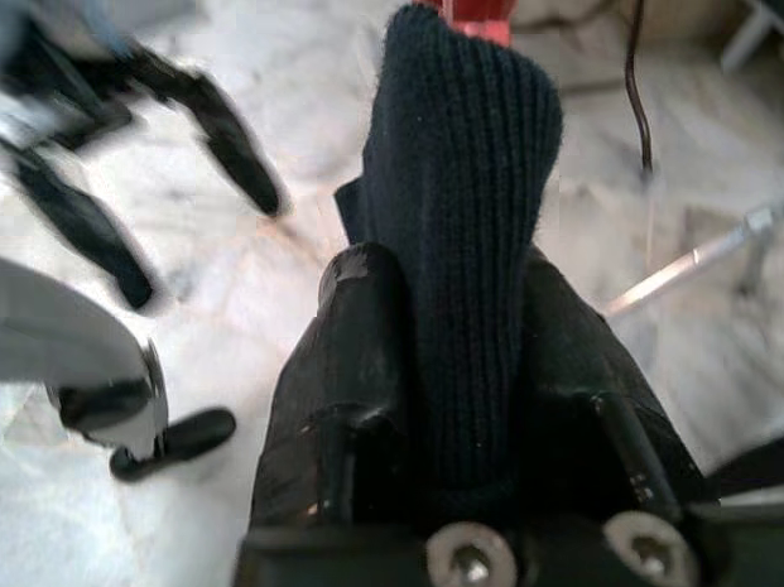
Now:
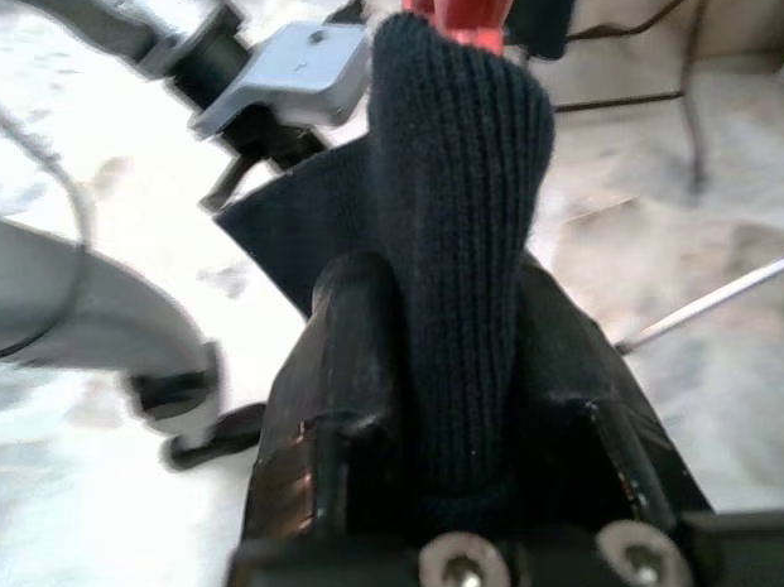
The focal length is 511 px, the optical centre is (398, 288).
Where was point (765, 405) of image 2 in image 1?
[717, 382]
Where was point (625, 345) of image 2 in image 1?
hidden
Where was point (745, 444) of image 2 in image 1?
[699, 421]
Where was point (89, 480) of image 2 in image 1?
[32, 499]
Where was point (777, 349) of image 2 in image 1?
[726, 327]
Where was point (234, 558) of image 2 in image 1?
on the gripper
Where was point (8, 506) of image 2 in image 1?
out of view
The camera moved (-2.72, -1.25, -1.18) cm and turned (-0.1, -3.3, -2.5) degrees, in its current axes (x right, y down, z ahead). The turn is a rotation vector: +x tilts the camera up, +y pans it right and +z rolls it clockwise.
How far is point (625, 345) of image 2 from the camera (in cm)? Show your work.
Match in image 1: hidden, so can't triangulate
Depth ≈ 98.5 cm
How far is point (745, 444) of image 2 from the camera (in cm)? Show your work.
Match in image 1: (699, 421)
Lens distortion: small
Without the rotation = (699, 421) rotated by (0.1, 3.3, 2.5) degrees = (734, 439)
Parallax in x = 734 − 745 = -11 px
Pixels from centre = 734 − 398 = 336 px
Depth = (focal length × move right − pixels from centre × move ahead) ÷ parallax = (511 × (-2.72) − 336 × (-1.18)) ÷ (-11) = (-1389.92 − (-396.48)) ÷ (-11) = -993.44 ÷ (-11) = 90.3 cm
